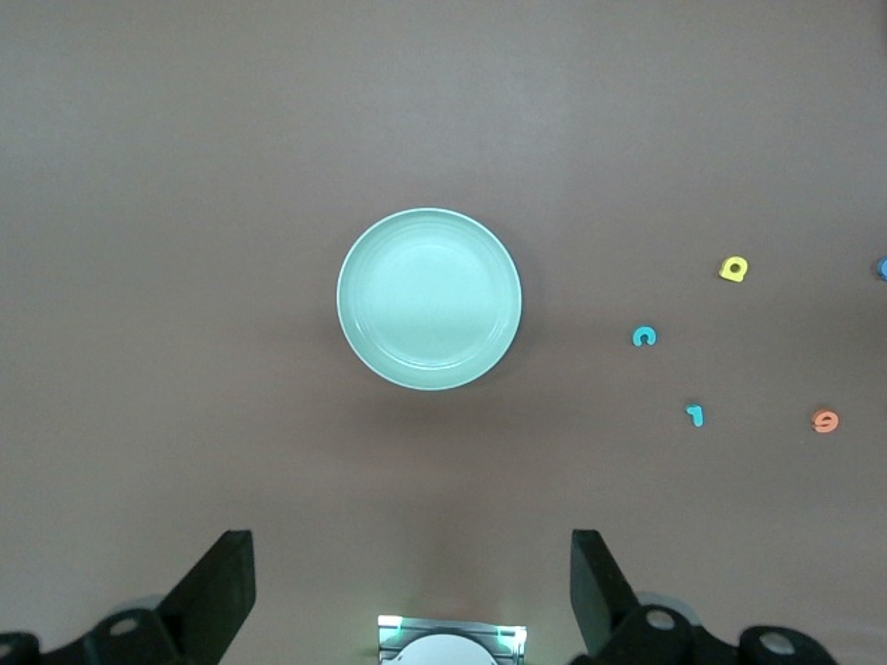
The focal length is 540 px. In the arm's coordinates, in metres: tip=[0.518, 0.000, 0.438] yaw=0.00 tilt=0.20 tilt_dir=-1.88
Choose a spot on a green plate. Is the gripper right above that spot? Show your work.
Green plate: pixel (431, 297)
Where the gripper would land: (462, 283)
Offset right in the image ≈ -0.035 m
Offset up in the image ≈ -0.015 m
Image right, in the arm's axes = (cos(yaw), sin(yaw)) = (cos(0.00), sin(0.00)) = (1.000, 0.000)
Image up, in the arm's axes = (-sin(yaw), cos(yaw)) = (0.000, 1.000)
Move = offset right × image right + offset up × image up = -0.035 × (1.000, 0.000) + (-0.015) × (0.000, 1.000) = (-0.035, -0.015) m
New position = tip + move = (0.518, 0.000) + (-0.035, -0.015) = (0.483, -0.015) m
Length of the move = √((-0.035)² + (-0.015)²) = 0.038 m
Lined up (within 0.02 m)? 0.038 ≥ 0.02, so no
